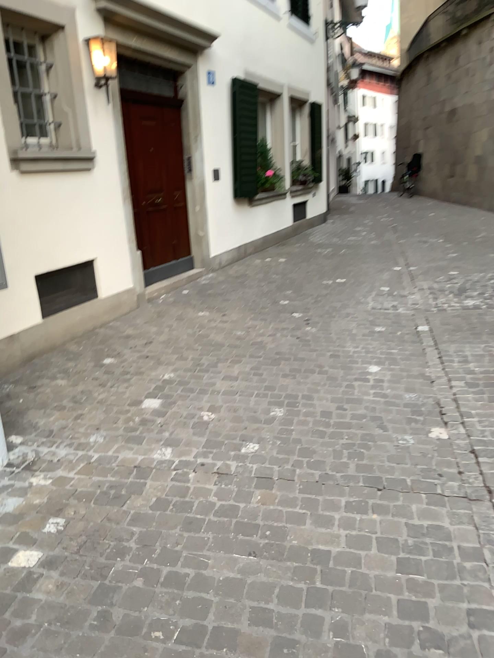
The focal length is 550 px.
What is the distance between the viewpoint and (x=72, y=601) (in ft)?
6.31

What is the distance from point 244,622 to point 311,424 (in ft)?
4.63

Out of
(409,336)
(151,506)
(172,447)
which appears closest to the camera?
(151,506)

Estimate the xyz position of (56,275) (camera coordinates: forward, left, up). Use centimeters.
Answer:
(439, 153, 42)

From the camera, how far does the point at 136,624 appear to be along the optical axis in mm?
1813

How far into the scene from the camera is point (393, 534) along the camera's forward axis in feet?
7.25

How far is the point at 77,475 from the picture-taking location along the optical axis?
8.72 feet

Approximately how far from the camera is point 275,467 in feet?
8.84

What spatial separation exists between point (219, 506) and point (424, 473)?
1.00 metres

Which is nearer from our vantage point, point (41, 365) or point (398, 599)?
point (398, 599)

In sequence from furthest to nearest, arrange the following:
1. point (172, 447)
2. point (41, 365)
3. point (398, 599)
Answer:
point (41, 365) > point (172, 447) > point (398, 599)

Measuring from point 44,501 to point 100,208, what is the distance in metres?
3.13

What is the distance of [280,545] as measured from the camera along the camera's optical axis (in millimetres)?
2170

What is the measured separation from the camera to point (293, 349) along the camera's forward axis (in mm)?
4238

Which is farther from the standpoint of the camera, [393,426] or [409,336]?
[409,336]

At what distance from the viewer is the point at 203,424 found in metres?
3.14

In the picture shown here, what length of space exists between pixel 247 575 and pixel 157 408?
1.49 metres

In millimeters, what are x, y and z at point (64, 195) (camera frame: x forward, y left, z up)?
(4449, 1489, 1069)

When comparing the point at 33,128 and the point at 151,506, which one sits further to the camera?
the point at 33,128

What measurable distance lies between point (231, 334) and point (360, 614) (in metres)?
2.95

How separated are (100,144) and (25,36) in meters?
1.12

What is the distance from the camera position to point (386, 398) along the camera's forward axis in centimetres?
340

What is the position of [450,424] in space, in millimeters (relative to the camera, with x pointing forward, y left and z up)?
(3070, -1131, -543)
